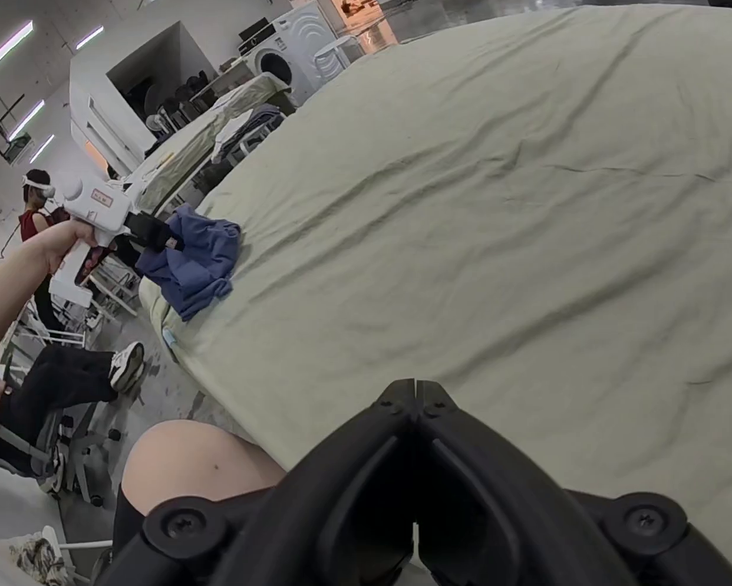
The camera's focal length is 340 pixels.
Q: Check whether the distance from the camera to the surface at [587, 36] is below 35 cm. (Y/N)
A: N
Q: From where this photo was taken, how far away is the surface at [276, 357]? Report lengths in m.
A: 0.360 m
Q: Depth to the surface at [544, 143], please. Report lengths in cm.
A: 33.2 cm
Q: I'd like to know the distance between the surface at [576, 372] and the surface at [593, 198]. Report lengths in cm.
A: 17.4 cm
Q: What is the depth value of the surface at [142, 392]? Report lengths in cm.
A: 144.6 cm
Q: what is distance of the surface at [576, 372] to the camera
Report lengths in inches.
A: 7.8 in
